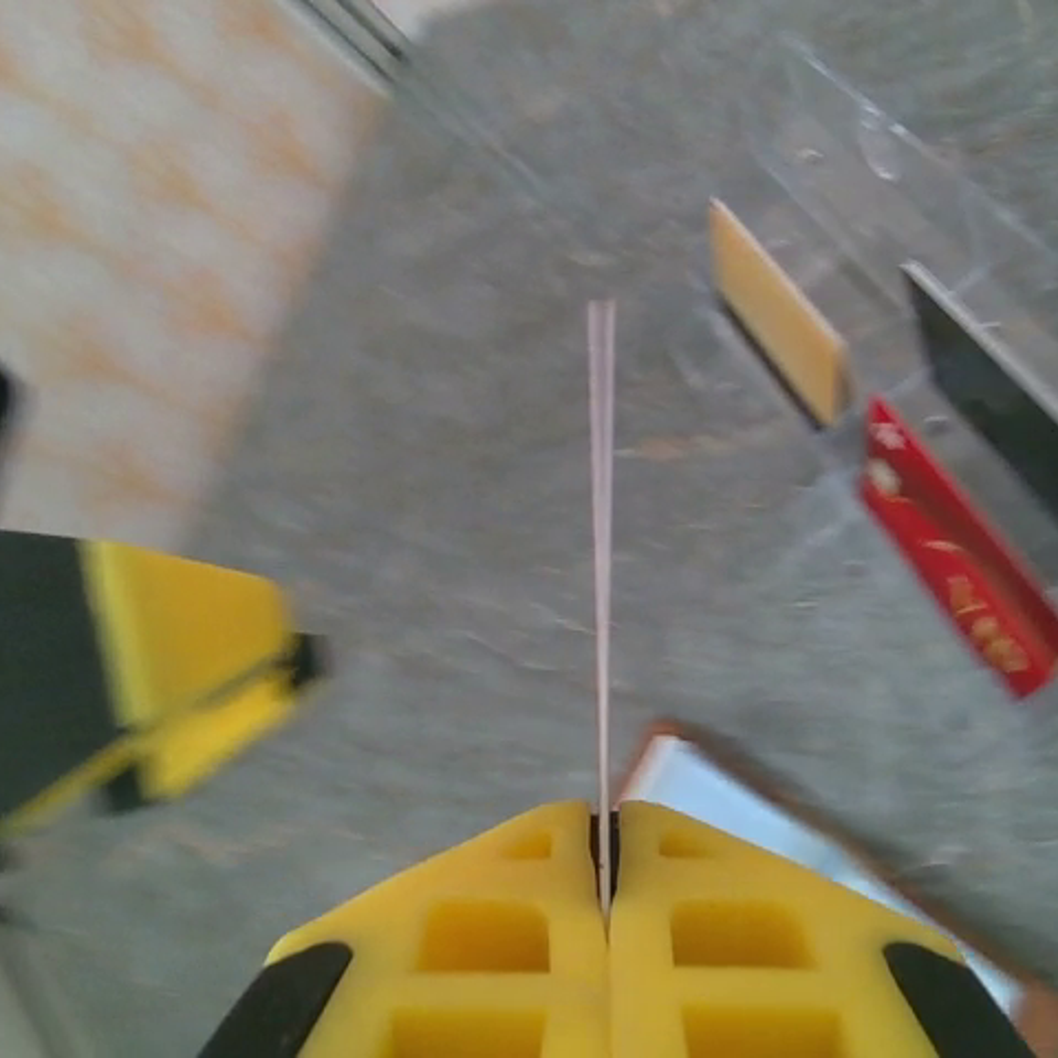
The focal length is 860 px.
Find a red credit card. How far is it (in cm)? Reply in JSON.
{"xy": [968, 567], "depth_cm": 22.4}
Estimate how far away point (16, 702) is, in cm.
14.3
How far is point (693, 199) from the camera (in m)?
0.41
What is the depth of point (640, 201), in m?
0.44
